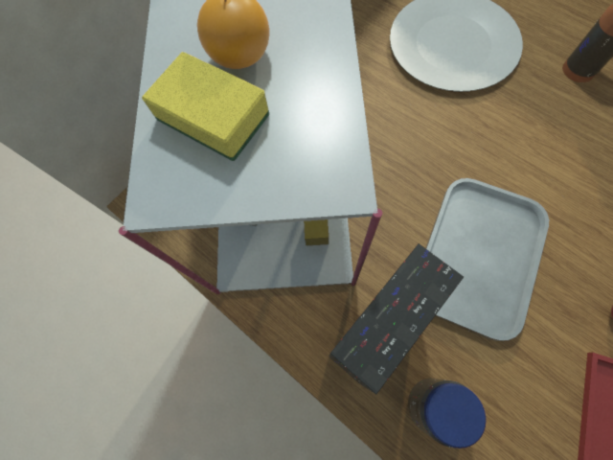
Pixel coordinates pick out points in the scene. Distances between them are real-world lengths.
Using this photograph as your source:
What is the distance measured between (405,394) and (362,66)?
2.034 ft

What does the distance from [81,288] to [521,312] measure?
1.512 metres

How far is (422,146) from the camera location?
2.282 feet

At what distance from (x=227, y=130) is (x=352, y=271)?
1.213 feet

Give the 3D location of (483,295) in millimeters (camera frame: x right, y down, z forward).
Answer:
(283, 105, 595)

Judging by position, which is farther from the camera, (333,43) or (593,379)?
(593,379)

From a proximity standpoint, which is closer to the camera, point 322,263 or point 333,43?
point 333,43

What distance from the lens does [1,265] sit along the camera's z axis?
4.963ft

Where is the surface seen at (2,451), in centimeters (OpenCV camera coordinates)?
(-105.1, 76.6, 128.2)

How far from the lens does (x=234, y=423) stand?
4.183 feet

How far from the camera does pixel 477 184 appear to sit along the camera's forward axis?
64.6 cm

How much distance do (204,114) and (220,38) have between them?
7.2 centimetres

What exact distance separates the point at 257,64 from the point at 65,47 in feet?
0.878

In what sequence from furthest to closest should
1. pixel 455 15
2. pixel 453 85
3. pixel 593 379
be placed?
pixel 455 15 > pixel 453 85 > pixel 593 379

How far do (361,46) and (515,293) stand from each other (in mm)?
568

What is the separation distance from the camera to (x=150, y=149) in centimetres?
35.8

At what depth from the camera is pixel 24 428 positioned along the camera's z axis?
130.3cm

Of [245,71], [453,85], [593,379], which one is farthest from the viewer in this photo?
[453,85]

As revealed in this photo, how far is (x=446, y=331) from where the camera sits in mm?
583

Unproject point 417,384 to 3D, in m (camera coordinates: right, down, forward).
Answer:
(0.162, 0.227, 0.544)

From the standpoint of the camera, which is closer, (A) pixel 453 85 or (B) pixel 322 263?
(B) pixel 322 263

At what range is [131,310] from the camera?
1.425 m

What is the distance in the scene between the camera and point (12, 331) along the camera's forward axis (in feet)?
4.661
